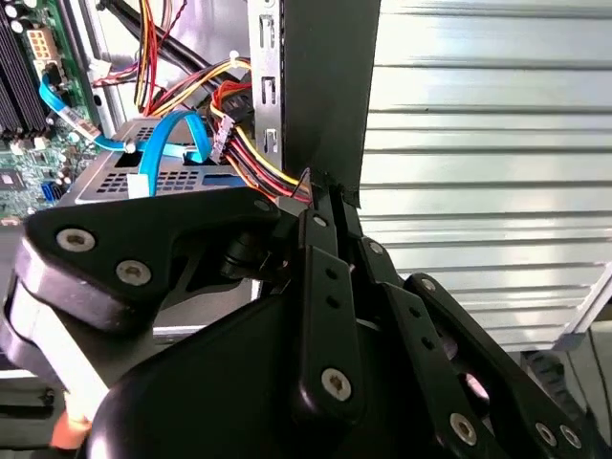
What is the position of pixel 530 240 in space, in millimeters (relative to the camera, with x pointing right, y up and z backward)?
(268, -15, -446)

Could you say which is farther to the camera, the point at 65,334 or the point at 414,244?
the point at 414,244

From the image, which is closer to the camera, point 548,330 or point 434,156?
point 434,156

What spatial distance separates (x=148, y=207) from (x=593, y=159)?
454mm

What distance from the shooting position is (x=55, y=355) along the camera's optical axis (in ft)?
0.22

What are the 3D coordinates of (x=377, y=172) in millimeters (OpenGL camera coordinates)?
(73, 55, -380)

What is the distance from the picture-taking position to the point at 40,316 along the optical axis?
0.07 metres

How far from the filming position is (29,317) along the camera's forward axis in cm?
7.0

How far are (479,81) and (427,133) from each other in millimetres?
60

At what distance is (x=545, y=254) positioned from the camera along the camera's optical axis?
1.514ft

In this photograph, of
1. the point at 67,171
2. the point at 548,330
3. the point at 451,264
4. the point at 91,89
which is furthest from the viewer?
the point at 548,330

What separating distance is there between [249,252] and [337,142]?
0.08 m

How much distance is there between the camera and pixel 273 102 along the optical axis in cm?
16.0

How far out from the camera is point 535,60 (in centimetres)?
32.3

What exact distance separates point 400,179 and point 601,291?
0.36 metres

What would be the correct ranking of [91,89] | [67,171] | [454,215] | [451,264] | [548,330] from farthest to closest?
[548,330] → [451,264] → [454,215] → [67,171] → [91,89]

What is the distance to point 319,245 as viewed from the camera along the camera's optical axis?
4.33 inches

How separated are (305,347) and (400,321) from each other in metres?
0.03

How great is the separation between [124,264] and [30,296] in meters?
0.02

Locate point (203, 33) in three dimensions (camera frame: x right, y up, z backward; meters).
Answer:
(-0.077, 0.147, -0.286)

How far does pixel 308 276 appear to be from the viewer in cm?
8.8

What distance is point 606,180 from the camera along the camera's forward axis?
1.323 ft

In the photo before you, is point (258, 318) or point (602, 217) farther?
point (602, 217)
